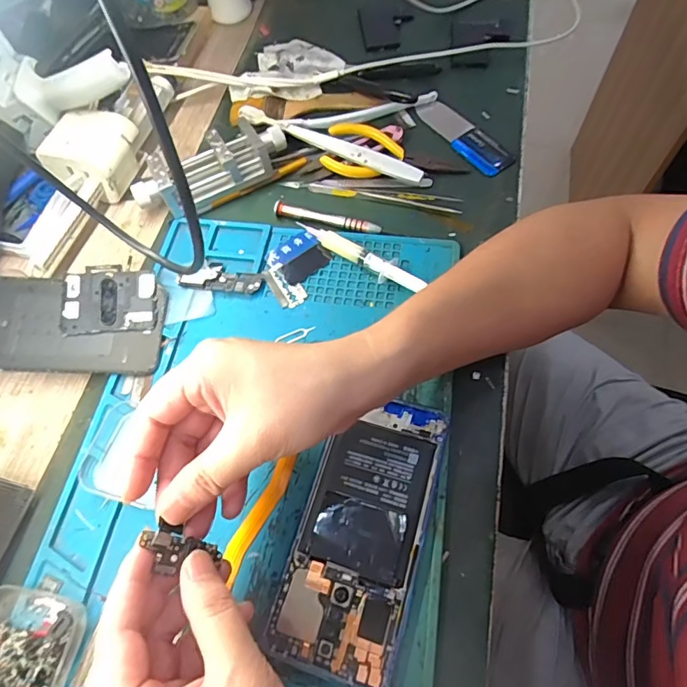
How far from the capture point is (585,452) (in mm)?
528

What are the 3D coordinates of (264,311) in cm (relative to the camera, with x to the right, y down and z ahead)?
(-6.2, -2.5, 36.9)

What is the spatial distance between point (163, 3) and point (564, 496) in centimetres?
69.3

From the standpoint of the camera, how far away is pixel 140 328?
363 millimetres

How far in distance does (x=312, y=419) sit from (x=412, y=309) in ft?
0.281

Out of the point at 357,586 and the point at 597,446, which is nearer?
the point at 357,586

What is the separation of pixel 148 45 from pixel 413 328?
48.4cm

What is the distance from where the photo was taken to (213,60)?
55.1 centimetres

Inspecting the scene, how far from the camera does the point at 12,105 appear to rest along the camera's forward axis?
0.414 meters

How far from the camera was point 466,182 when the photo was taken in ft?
1.343

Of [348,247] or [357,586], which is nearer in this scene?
[357,586]

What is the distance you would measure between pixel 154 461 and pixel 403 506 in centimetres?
14.6

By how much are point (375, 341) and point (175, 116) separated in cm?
36.6

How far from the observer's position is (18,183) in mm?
440

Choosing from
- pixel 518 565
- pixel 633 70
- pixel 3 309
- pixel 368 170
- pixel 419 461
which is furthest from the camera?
pixel 633 70

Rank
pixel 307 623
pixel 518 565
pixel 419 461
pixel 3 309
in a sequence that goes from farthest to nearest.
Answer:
pixel 518 565
pixel 3 309
pixel 419 461
pixel 307 623

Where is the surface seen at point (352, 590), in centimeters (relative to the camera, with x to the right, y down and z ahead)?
(0.5, 14.2, 27.4)

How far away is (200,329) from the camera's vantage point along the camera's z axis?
367 millimetres

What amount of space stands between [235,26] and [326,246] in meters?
0.335

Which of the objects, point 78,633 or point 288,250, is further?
point 288,250

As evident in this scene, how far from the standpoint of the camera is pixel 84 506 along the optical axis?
314 millimetres

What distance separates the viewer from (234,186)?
0.413 meters

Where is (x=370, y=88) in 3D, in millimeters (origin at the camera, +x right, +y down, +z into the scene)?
(26, -247, 457)
